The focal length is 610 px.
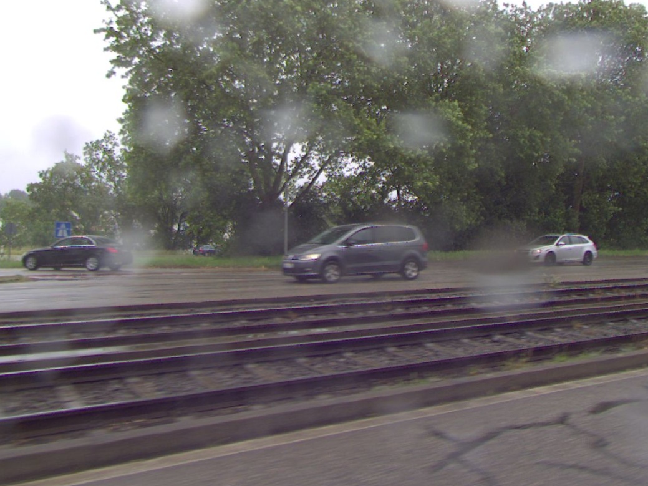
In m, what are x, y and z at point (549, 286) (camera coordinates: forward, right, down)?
(14.92, 5.37, 0.99)

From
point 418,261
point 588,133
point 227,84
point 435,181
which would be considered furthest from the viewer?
point 588,133

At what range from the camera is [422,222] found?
127 ft

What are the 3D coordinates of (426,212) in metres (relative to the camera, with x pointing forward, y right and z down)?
(38.86, 6.41, -1.86)

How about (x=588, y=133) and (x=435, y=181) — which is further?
(x=588, y=133)

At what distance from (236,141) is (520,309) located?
2342 cm

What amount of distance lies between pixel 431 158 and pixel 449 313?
21933mm

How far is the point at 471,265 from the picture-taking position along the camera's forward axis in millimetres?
24277

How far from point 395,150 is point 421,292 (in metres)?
16.7

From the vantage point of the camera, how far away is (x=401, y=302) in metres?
12.3

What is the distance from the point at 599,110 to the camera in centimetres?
3997

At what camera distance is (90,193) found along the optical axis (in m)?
72.7

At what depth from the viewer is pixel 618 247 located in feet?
138

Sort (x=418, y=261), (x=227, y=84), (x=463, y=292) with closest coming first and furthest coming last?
(x=463, y=292) < (x=418, y=261) < (x=227, y=84)

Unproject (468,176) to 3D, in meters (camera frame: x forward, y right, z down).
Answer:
(36.67, 8.55, -3.80)

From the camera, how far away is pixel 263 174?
3572cm

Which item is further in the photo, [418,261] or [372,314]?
[418,261]

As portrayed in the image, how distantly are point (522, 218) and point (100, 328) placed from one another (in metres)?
38.1

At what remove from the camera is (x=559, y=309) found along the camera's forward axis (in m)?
11.1

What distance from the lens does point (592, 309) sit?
10647 millimetres

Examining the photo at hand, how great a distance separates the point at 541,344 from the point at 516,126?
28.8m

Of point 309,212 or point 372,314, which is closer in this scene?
point 372,314

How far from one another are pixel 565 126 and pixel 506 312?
3193 cm
